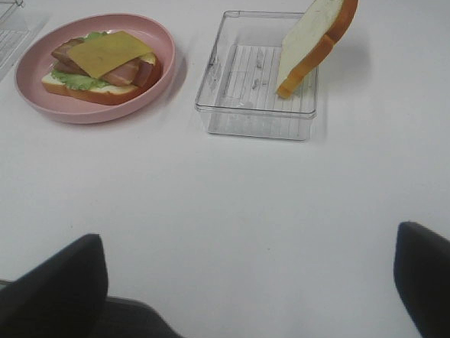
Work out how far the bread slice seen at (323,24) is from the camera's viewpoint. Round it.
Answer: 42 cm
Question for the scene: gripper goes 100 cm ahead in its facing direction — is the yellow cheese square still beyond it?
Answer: No
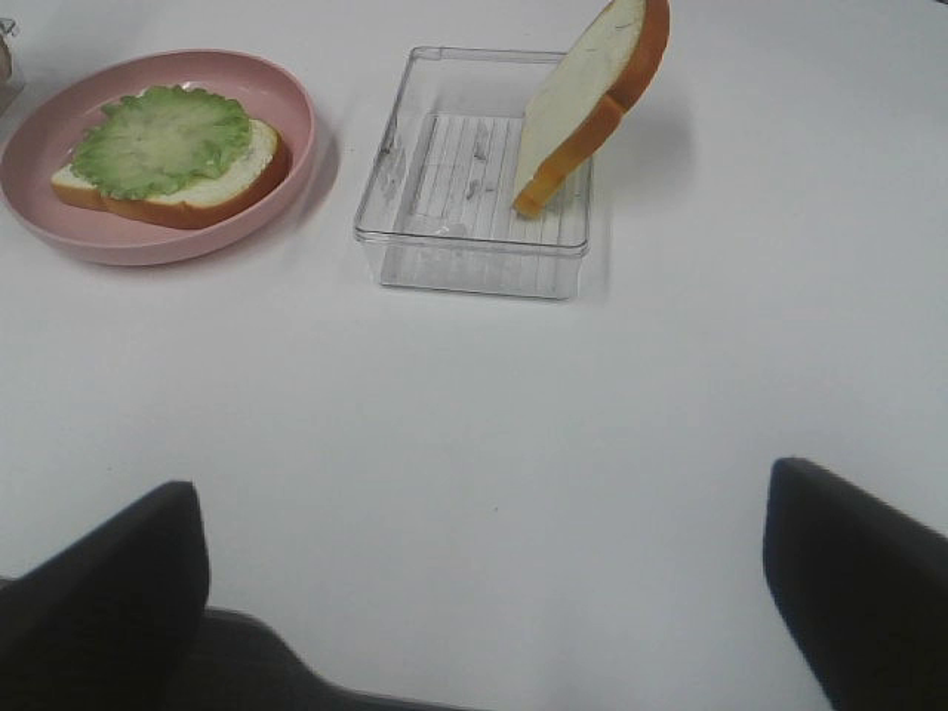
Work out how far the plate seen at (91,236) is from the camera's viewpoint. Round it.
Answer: 47 cm
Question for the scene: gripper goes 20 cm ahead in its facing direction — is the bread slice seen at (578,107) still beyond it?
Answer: Yes
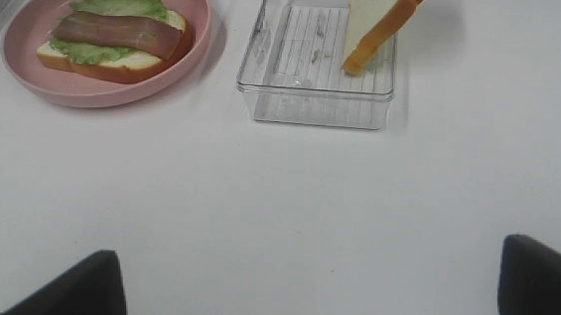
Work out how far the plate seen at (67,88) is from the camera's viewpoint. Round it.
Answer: 48 cm
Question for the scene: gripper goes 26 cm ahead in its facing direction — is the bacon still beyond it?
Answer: Yes
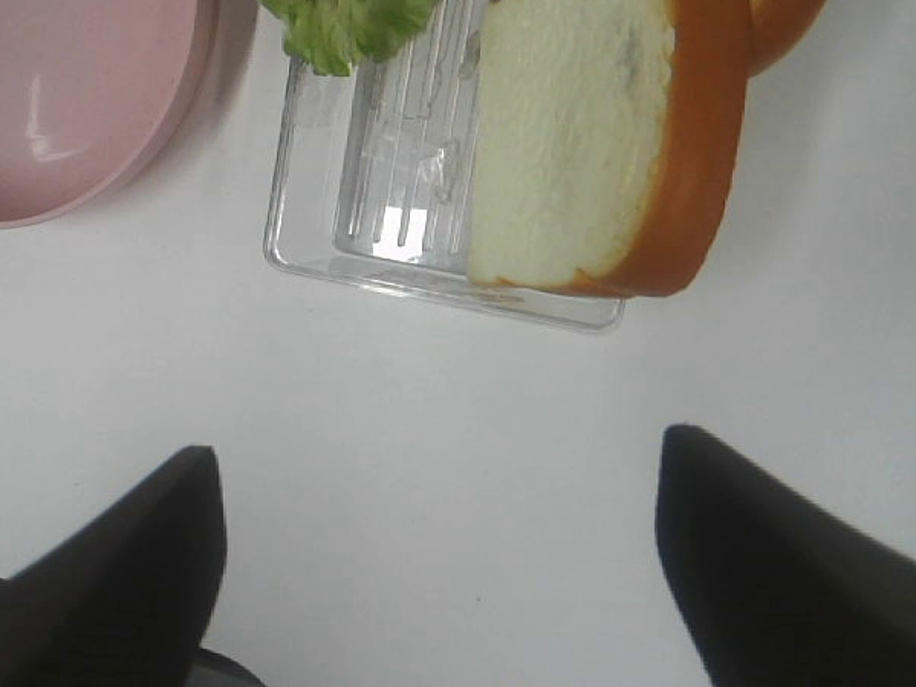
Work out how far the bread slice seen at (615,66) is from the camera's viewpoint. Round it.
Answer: 20 cm
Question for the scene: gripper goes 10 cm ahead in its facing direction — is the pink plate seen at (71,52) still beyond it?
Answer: Yes
